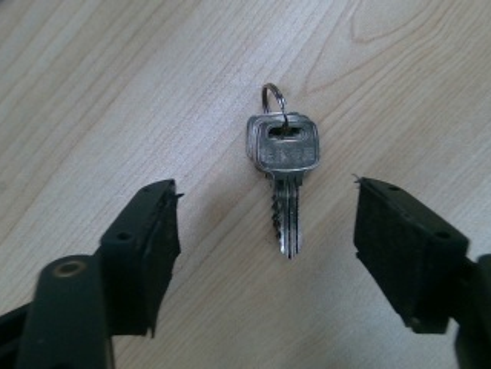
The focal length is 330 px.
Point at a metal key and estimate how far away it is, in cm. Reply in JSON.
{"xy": [281, 134], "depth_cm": 12.5}
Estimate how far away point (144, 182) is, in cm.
13.8
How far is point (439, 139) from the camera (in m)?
0.13
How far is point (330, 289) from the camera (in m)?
0.14
